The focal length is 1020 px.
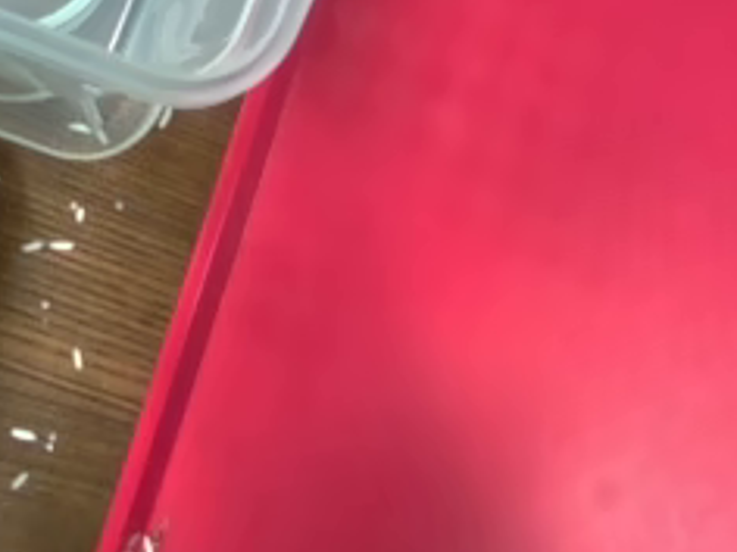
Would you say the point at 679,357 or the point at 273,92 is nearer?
the point at 273,92

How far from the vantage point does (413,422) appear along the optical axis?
296mm

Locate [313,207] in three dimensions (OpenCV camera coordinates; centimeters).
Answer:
(-1.6, -1.9, 27.9)

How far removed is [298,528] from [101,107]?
0.127 metres

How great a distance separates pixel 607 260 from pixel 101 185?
15.4cm

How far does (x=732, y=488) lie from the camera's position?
1.136ft

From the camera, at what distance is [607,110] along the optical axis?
12.54 inches

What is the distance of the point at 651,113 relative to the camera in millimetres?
325

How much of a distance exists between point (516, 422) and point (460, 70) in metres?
0.103

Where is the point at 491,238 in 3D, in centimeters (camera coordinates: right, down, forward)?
(3.3, -1.1, 30.4)

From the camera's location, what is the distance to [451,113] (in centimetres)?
29.6

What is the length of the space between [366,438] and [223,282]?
0.202 ft

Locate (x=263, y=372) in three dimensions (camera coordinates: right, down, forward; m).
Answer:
(-0.029, 0.026, 0.275)

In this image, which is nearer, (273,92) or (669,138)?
(273,92)

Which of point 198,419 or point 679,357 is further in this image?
point 679,357

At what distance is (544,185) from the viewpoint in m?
0.310

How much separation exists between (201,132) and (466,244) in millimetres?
84

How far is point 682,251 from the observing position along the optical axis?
0.333 meters

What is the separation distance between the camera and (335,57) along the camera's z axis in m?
0.279

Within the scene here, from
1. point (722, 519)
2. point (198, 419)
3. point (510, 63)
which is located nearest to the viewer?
point (198, 419)

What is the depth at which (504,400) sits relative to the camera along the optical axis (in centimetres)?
30.9

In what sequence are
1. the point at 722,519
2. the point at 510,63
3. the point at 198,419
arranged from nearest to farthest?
the point at 198,419 < the point at 510,63 < the point at 722,519

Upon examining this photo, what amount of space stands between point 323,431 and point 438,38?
0.114 m
